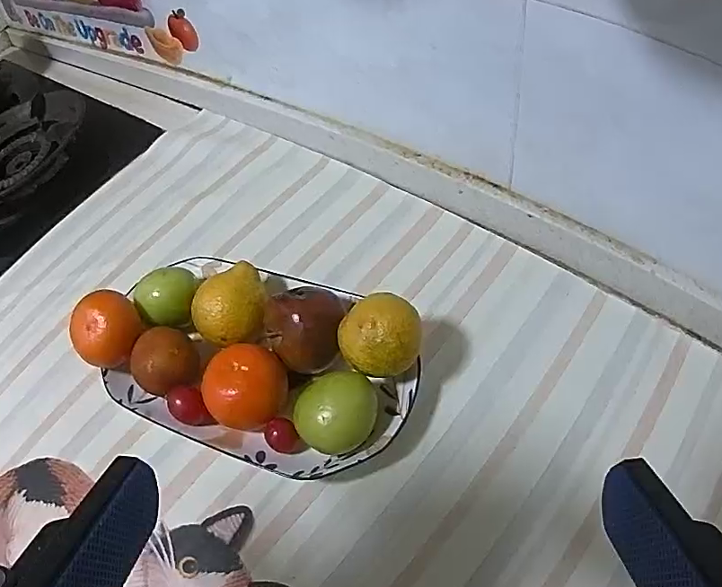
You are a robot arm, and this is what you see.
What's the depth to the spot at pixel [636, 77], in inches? Roughly 12.4 in from the viewpoint.
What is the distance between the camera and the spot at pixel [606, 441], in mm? Looks like 377 mm.
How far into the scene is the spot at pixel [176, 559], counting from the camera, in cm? 35.7 cm, roughly.
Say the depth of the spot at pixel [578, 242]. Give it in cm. Close to 44.6 cm.
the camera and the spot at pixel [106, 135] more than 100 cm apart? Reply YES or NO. NO
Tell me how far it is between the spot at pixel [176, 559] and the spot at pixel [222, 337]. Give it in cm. The distance is about 17.3 cm.
